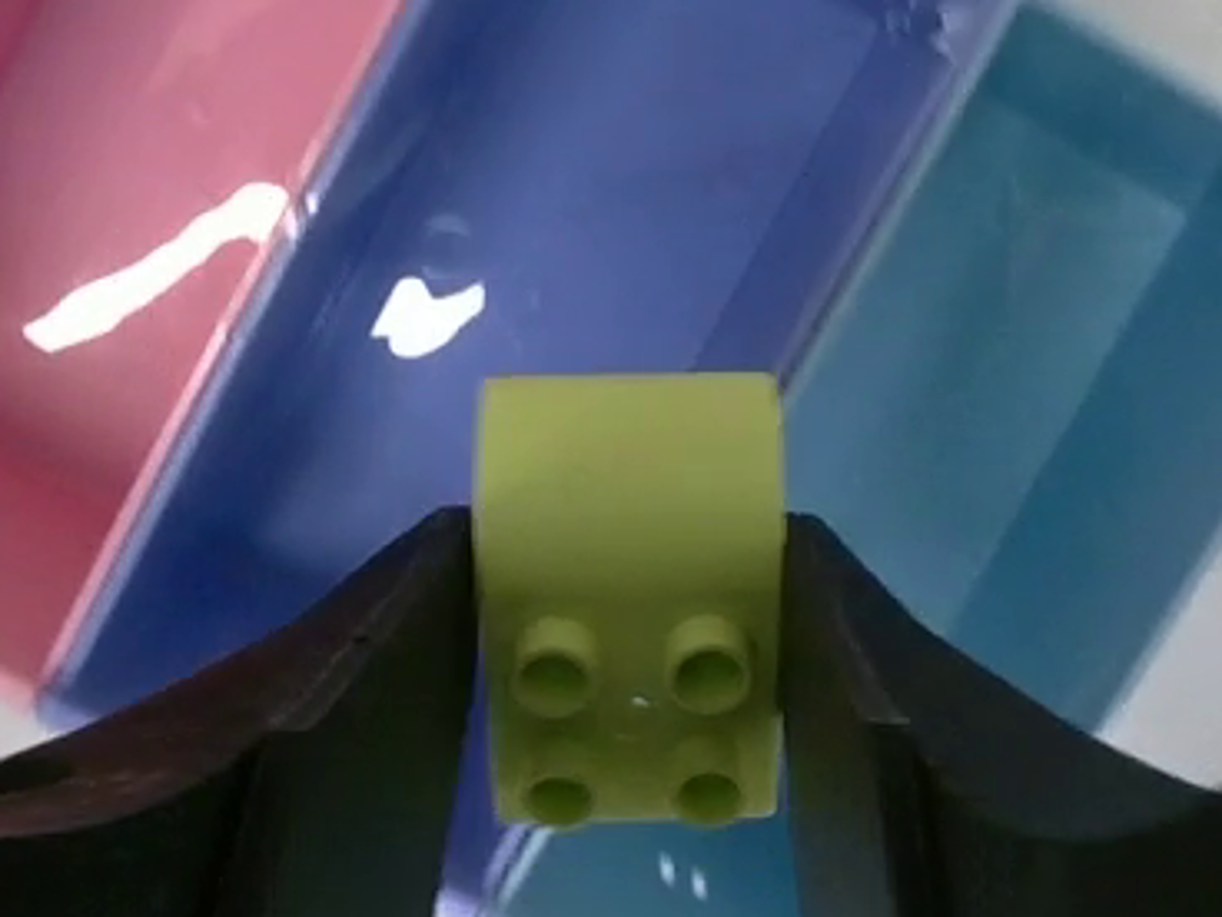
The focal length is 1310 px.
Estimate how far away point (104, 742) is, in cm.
8.2
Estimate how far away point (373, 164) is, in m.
0.209
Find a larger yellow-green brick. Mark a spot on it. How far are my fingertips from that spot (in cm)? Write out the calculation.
Where the fingertips would meet: at (622, 543), depth ≈ 14.9 cm
Larger yellow-green brick: at (625, 486), depth ≈ 13.1 cm
Ahead = object depth − fingertip depth = 13.1 − 14.9 = -1.8 cm
Right of the fingertips ≈ 0.1 cm
Down from the fingertips ≈ -0.8 cm
Total distance = √(ahead² + right² + down²) = √((-1.8)² + 0.1² + (-0.8)²) = 2.0 cm
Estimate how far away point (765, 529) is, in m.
0.130
